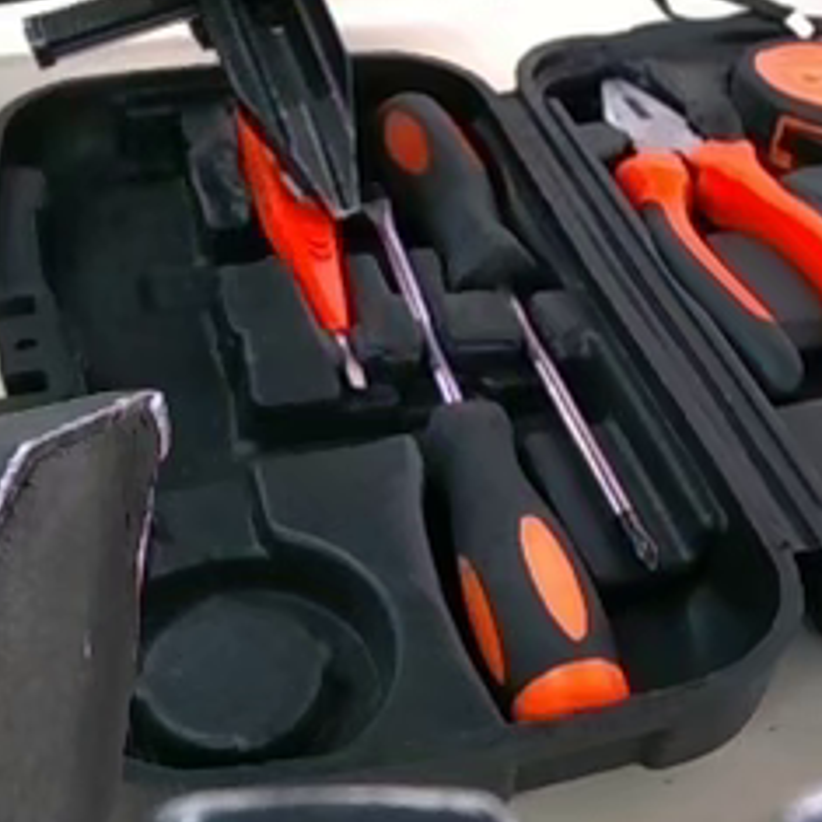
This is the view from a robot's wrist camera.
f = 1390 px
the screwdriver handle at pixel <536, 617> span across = 2.3 centimetres.
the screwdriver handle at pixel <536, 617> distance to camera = 25.4 centimetres.
